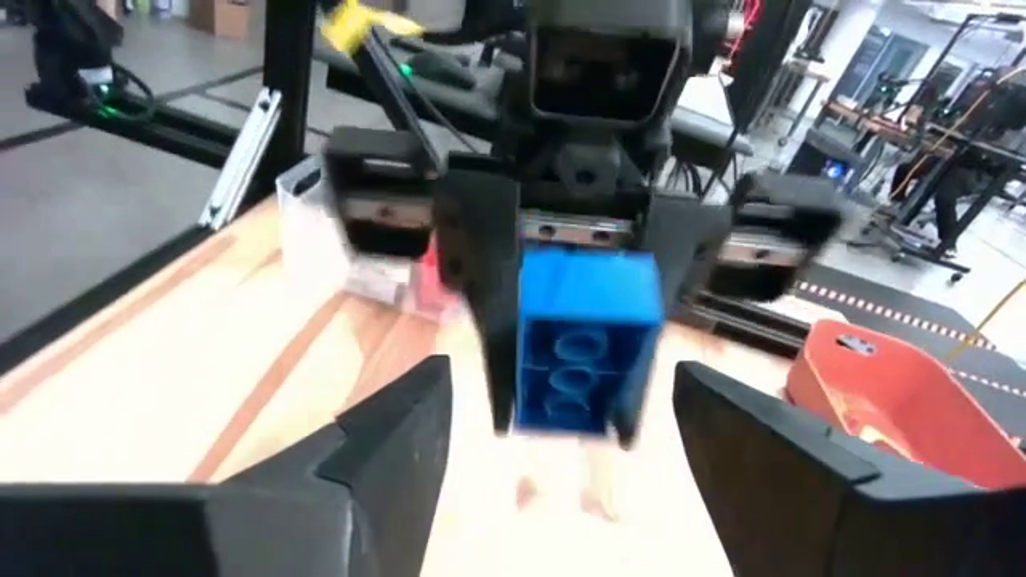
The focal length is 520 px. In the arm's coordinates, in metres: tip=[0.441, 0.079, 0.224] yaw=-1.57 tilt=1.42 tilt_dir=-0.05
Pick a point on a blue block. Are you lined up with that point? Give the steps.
Blue block: at (593, 314)
Where the gripper would land, going straight down: below the picture
Gap right in the picture: about 0.003 m
Gap up in the picture: about 0.012 m
Picture right, in the arm's axes = (cos(yaw), sin(yaw)) = (cos(-1.57), sin(-1.57)) = (0.001, -1.000)
Picture up, in the arm's axes = (-sin(yaw), cos(yaw)) = (1.000, 0.001)
Move = gap right * picture right + gap up * picture up = 0.003 * (0.001, -1.000) + 0.012 * (1.000, 0.001) = (0.012, -0.003) m
Goal = tip + move = (0.441, 0.079) + (0.012, -0.003) = (0.453, 0.076) m
Length of the move = sqrt(0.012^2 + (-0.003)^2) = 0.012 m
Lined up (within 0.02 m)? 0.012 < 0.02, so yes
